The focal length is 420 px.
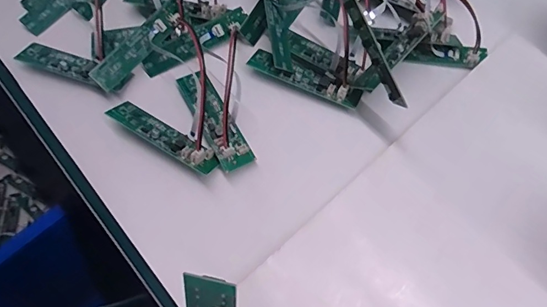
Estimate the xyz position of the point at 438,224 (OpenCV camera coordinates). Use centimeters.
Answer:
(10.2, 4.4, 25.6)

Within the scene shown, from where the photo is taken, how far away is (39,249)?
1.515ft

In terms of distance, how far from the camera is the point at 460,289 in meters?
0.241

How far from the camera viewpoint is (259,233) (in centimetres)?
25.1

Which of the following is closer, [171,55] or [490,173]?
[490,173]

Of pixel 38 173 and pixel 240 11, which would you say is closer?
pixel 240 11

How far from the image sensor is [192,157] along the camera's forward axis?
0.269 meters

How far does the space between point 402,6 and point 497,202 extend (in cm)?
15.7

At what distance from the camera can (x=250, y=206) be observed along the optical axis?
10.22 inches

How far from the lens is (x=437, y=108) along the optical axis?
28.4 centimetres

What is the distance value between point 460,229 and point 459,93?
0.317ft

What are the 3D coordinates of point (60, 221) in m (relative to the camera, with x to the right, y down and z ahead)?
(-0.231, 0.074, 0.463)

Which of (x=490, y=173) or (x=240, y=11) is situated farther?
(x=240, y=11)

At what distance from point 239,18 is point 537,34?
0.736 feet

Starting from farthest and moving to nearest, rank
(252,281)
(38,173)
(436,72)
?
1. (38,173)
2. (436,72)
3. (252,281)

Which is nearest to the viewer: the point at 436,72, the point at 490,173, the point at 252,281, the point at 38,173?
the point at 252,281

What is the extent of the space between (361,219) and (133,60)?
0.192 metres

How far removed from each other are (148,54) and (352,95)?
14.9 centimetres

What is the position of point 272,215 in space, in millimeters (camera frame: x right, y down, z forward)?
(0, 38, 256)

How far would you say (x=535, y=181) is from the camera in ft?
0.859

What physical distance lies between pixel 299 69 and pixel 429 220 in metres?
0.135

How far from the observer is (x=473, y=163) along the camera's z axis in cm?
27.0

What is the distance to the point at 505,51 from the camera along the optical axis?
29.9cm
